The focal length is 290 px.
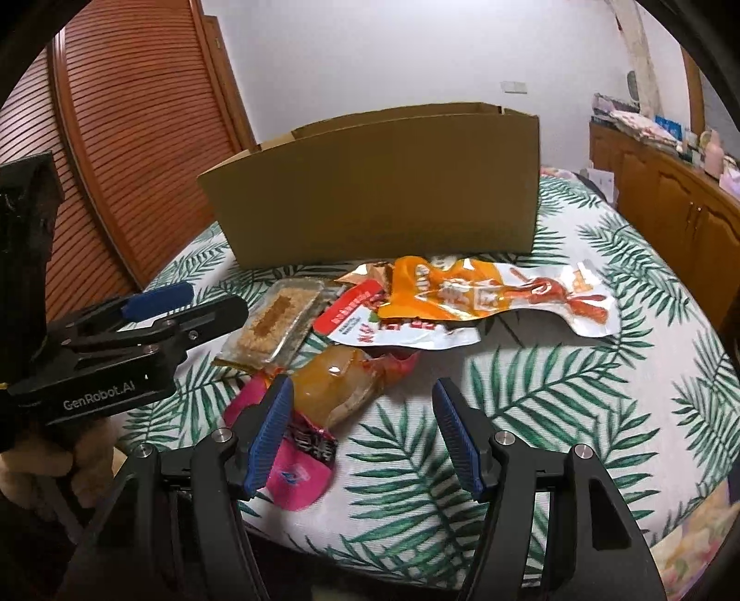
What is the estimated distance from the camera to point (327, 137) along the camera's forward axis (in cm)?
18.7

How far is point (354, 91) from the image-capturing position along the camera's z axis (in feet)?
5.046

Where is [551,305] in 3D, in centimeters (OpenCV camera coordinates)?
(12.3, -0.1, 15.6)

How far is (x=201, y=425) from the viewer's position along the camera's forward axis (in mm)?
158

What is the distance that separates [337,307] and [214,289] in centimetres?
19.7

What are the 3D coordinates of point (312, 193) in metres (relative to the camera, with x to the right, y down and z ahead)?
(-0.042, -0.095, 0.225)

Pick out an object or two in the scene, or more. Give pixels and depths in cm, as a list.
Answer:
- red-and-white packet (370,324): 16.0 cm
- pink packet (301,467): 12.2 cm
- large orange bag (486,296): 16.4 cm
- amber pouch (333,384): 13.3 cm

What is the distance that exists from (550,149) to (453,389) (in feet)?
7.368

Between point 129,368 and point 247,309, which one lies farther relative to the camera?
point 247,309

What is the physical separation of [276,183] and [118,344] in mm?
185

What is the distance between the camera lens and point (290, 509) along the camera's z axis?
11.1 cm

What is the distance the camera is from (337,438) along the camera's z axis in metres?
0.141

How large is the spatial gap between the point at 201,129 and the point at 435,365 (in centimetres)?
118.1

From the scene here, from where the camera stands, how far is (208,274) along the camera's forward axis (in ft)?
1.080

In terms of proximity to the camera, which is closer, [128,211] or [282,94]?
[128,211]

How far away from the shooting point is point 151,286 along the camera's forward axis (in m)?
0.357

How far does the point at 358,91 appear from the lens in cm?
153.2

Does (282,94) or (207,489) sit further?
(282,94)
